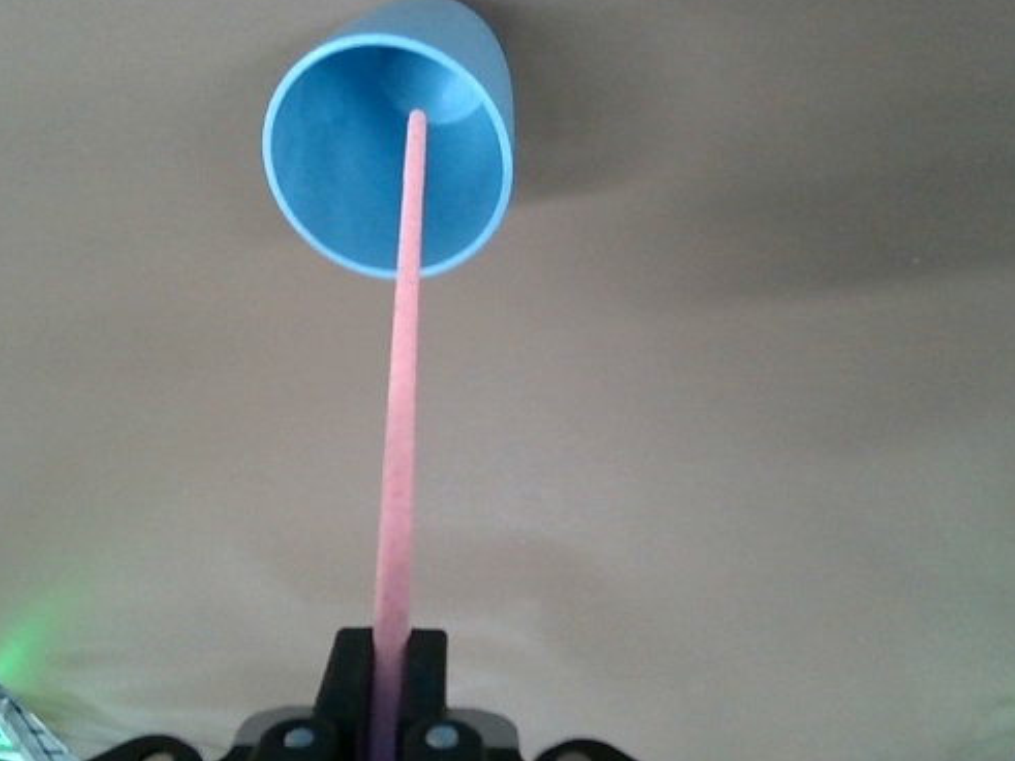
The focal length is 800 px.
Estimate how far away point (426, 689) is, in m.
0.134
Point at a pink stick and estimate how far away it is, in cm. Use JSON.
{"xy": [397, 449], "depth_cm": 17.2}
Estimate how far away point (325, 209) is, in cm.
27.7
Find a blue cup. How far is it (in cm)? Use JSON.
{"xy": [426, 52], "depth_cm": 22.1}
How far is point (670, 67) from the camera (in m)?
0.313
